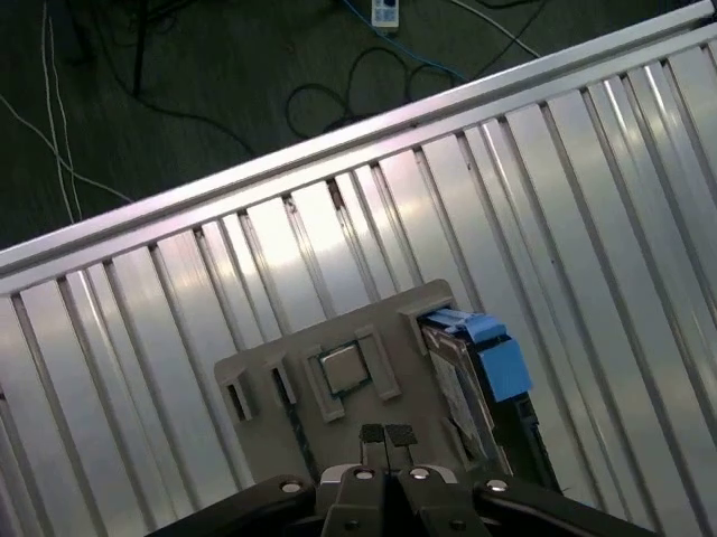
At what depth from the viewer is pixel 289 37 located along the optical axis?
4.007ft

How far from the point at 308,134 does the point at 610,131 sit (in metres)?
0.939

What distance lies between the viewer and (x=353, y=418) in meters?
0.364

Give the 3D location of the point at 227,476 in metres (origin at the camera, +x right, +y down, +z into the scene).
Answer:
(-0.107, 0.169, 0.368)

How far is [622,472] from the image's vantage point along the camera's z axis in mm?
380

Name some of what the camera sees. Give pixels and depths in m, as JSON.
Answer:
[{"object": "grey holder", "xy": [263, 434], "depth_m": 0.361}]

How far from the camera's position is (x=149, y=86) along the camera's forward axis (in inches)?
47.49

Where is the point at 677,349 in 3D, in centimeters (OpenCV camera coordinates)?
(28.2, 6.7, 38.5)

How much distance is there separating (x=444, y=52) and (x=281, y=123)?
1.647ft

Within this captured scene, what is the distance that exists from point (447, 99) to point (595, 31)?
47.88 inches

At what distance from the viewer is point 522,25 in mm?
1264

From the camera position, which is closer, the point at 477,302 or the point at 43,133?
the point at 477,302

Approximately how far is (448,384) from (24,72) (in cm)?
146.2

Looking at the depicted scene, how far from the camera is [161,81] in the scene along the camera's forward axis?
1207 mm

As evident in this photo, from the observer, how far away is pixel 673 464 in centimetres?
38.2

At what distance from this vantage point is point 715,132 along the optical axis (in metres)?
0.394

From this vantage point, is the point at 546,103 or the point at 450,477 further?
the point at 546,103
